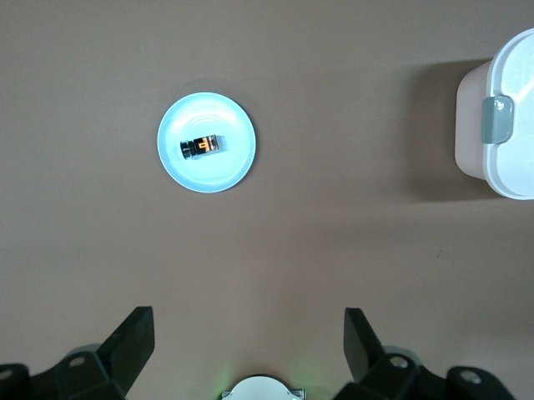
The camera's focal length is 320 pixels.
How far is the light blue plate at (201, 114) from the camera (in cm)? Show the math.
True size ≈ 18.4 cm
Edges: (206, 92), (206, 192)
Size in pixels = 192 - 92 = 100 px
Distance from the camera = focal length × true size / size in pixels = 320 × 18.4 / 100 = 58.9 cm
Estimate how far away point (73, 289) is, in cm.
68.8
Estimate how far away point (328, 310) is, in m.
0.68
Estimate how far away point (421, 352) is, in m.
0.69
